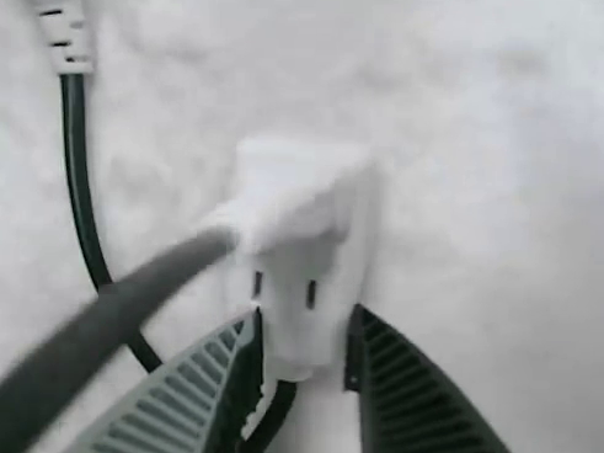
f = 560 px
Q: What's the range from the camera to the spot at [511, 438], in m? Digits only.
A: 0.133
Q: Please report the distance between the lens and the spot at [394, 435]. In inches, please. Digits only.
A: 3.8
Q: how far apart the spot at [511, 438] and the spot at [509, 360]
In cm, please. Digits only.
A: 2.0
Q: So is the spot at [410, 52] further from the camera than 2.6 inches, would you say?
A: Yes.
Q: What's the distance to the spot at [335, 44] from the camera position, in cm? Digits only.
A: 11.5
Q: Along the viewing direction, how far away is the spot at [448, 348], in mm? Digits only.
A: 129
